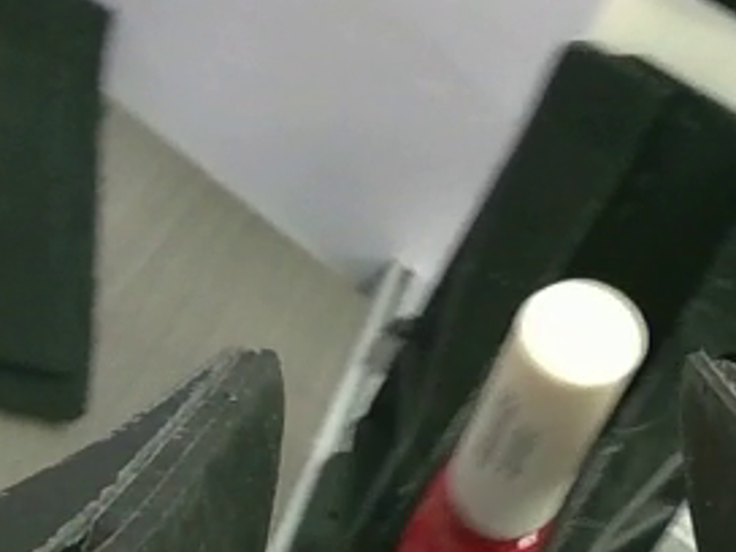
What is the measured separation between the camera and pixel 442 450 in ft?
0.587

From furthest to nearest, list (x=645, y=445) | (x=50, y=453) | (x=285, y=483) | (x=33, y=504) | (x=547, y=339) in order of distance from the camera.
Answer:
(x=285, y=483), (x=50, y=453), (x=645, y=445), (x=547, y=339), (x=33, y=504)

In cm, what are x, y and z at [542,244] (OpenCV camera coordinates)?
(3.3, -0.6, 19.8)

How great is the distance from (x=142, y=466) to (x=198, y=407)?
1.8cm

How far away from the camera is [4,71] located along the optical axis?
69.8 centimetres

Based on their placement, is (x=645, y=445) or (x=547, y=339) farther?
(x=645, y=445)

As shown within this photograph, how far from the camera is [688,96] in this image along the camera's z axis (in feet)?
0.675

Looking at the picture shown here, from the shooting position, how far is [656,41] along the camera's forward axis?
0.718 ft

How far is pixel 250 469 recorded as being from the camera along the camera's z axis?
5.03 inches

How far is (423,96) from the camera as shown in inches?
30.15

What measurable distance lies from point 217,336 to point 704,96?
51.3 centimetres

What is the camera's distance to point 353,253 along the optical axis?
84.6 cm

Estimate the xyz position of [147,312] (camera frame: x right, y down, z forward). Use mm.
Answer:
(-131, 22, 666)

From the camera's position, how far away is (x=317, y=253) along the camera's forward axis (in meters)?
0.811

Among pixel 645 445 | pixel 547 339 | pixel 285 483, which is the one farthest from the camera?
pixel 285 483

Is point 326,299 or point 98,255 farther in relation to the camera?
point 326,299

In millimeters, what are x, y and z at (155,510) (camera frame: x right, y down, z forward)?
(-17, 19, 92)

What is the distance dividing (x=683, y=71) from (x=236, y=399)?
138mm

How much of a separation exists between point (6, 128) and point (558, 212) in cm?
54.1

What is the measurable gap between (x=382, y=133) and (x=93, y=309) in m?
0.262

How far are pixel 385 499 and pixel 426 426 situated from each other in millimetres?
14

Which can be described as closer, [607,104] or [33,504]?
[33,504]

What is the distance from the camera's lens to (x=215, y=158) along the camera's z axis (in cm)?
79.5
